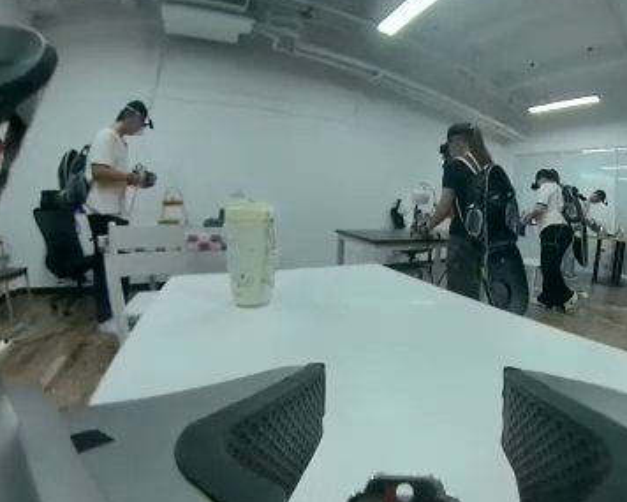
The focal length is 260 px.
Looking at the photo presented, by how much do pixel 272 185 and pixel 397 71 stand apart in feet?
8.019

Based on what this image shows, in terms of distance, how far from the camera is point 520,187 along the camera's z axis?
430.8 centimetres

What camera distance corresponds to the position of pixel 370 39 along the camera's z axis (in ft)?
10.049

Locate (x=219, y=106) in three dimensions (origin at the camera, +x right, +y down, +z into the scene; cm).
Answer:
(-120.5, -166.4, 304.7)

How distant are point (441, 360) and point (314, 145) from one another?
3490 mm

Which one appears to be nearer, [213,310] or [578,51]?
[213,310]

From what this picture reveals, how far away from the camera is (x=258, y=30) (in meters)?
2.551

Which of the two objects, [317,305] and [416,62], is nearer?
[317,305]

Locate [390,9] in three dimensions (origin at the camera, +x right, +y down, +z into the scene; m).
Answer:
(0.725, -3.082, 2.568)

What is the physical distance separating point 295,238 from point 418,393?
3.397 metres

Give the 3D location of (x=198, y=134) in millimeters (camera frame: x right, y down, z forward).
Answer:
(-1408, -1308, 3060)

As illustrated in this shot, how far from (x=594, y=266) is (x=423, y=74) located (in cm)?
419.7

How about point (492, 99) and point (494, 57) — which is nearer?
point (494, 57)

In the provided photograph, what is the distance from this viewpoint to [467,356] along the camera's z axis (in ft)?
1.014

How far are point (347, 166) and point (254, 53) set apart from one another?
6.285 feet

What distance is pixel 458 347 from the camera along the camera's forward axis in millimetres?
335

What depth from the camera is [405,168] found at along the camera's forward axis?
386.3 cm

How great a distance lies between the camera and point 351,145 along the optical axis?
140.62 inches

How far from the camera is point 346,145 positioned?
3553 millimetres

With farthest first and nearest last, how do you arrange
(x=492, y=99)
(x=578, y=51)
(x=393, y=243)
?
(x=492, y=99), (x=578, y=51), (x=393, y=243)

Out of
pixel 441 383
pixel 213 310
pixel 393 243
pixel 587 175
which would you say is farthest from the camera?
pixel 587 175

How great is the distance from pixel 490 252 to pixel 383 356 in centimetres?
113.0

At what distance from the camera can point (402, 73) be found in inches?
130.50
